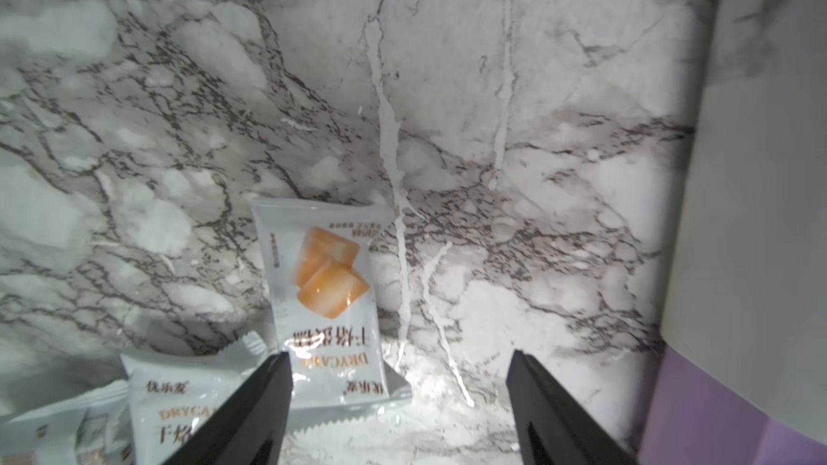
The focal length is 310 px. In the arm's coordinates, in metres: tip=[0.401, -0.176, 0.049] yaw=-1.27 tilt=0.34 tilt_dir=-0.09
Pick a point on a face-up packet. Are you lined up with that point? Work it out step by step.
Face-up packet: at (77, 432)
Spot straight below the gripper: (382, 301)
Error right in the picture ≈ -0.117 m
Error up in the picture ≈ -0.036 m
Picture right, in the arm's axes = (cos(yaw), sin(yaw)) = (cos(-1.27), sin(-1.27)) = (0.296, -0.955)
Picture up, in the arm's axes = (-sin(yaw), cos(yaw)) = (0.955, 0.296)
Move = error right · picture right + error up · picture up = -0.117 · (0.296, -0.955) + (-0.036) · (0.955, 0.296) = (-0.069, 0.101) m
Goal = tip + move = (0.401, -0.176) + (-0.069, 0.101) = (0.332, -0.075) m
Length of the move = √((-0.069)² + 0.101²) = 0.122 m
Lined up (within 0.02 m)? 0.122 ≥ 0.02, so no
